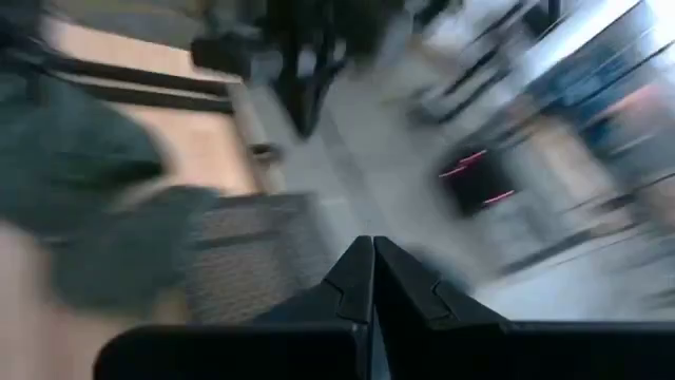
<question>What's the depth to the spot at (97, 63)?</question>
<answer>Around 608 mm.</answer>
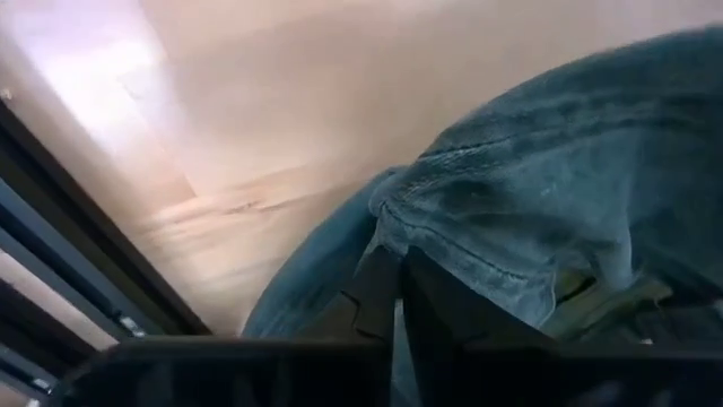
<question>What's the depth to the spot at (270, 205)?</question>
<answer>Around 138 mm.</answer>
